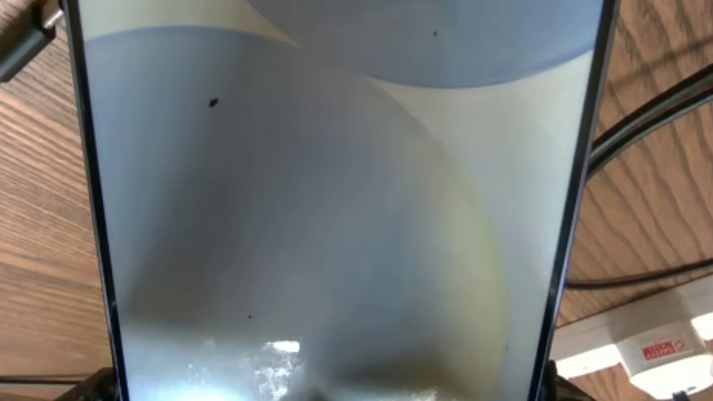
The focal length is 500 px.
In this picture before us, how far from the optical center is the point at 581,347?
0.363m

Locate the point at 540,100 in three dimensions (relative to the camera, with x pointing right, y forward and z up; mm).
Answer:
(26, 72, 14)

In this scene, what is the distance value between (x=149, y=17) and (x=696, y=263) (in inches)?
14.02

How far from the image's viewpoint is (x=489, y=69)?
7.1 centimetres

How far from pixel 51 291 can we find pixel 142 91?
21.5 centimetres

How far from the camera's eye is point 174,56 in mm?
68

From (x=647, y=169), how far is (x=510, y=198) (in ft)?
0.618

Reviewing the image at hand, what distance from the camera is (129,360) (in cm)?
8.4

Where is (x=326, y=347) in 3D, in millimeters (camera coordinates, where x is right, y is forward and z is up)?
(-5, 83, -25)

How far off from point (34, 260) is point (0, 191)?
0.049 m

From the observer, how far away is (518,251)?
0.260 feet

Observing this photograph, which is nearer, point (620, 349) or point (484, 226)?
point (484, 226)

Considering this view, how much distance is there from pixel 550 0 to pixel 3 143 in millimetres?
173

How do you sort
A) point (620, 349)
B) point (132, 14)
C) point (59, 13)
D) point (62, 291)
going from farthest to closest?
point (620, 349) → point (62, 291) → point (59, 13) → point (132, 14)

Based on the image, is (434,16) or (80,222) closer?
(434,16)

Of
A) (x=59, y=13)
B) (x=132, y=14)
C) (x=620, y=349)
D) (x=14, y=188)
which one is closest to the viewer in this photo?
(x=132, y=14)

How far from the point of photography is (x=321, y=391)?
0.086 meters

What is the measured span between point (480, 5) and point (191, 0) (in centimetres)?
3.8

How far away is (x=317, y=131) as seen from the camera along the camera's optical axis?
2.84 inches

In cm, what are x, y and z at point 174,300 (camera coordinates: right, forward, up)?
(-3.0, 8.0, -1.6)

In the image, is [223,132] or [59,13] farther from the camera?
[59,13]

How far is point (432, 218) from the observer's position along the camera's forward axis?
0.077m

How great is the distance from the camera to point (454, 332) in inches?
3.26
